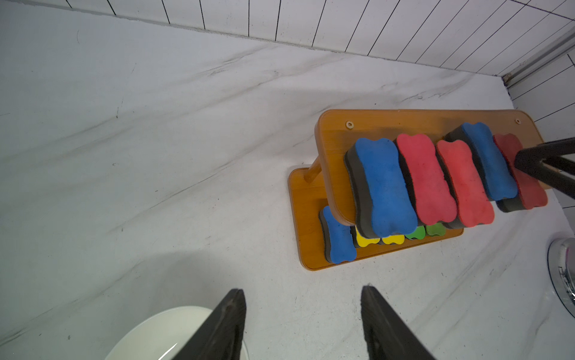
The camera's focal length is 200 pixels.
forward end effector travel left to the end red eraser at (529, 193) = 9.1 cm
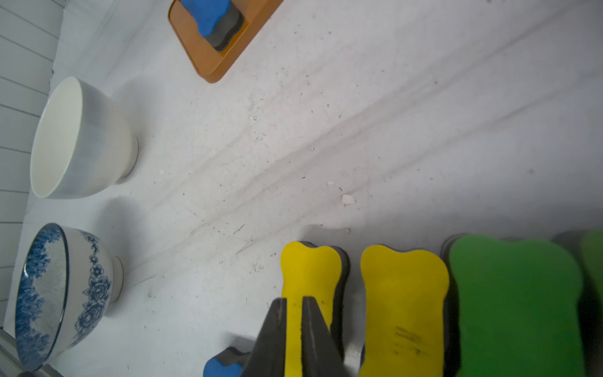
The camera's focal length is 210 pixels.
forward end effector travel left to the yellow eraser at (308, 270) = 2.5 cm
